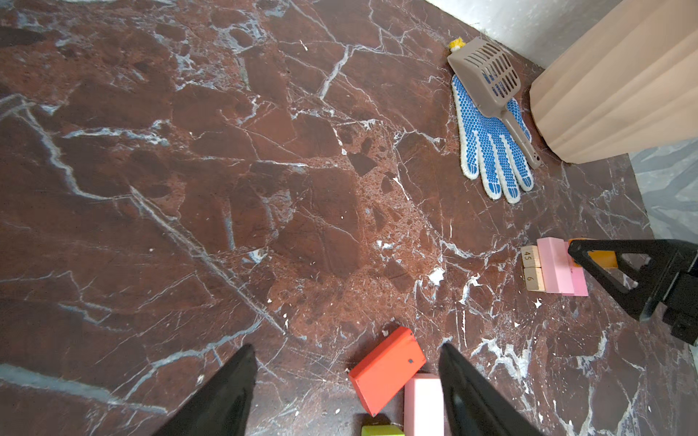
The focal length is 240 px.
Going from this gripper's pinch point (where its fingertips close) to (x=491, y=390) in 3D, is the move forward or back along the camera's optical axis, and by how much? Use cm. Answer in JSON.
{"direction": "back", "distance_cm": 2.5}

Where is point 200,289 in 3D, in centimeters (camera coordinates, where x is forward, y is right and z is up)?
(16.6, -10.0, -4.6)

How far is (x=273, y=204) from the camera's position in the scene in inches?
7.84

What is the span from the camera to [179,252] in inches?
6.55

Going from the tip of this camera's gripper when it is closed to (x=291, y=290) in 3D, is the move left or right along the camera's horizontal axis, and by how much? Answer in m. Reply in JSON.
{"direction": "left", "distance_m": 0.043}

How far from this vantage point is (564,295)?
295 mm

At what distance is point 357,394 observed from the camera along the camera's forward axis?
18.7cm

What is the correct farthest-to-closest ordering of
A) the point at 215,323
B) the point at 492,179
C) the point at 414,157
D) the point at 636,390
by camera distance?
the point at 636,390 > the point at 492,179 > the point at 414,157 > the point at 215,323

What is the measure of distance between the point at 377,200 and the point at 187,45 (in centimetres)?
20.3

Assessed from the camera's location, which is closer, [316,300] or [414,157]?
[316,300]

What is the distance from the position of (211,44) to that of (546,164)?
465 millimetres

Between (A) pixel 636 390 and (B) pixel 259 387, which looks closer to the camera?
(B) pixel 259 387

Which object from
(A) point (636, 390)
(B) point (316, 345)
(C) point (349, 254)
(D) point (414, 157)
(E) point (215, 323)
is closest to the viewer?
(E) point (215, 323)

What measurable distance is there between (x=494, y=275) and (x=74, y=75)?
0.402 meters

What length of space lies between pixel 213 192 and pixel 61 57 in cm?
12.7

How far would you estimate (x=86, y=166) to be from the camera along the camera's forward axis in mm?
157

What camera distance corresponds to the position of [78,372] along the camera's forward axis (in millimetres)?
135

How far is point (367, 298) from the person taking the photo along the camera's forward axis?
21.3 centimetres

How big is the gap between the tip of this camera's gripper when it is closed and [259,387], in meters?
0.110

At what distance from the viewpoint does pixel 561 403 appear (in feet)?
0.902

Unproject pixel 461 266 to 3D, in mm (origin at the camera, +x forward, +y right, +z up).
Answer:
(263, 122, -50)

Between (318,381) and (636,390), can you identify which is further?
(636,390)

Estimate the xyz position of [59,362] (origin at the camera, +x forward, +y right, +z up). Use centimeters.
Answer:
(13.3, -15.8, -7.4)

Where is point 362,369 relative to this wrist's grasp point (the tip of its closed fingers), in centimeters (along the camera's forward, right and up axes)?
(9.2, 1.2, -5.7)

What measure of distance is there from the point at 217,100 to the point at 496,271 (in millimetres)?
327

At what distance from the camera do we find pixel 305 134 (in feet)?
0.742

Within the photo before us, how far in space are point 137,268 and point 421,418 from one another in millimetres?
227
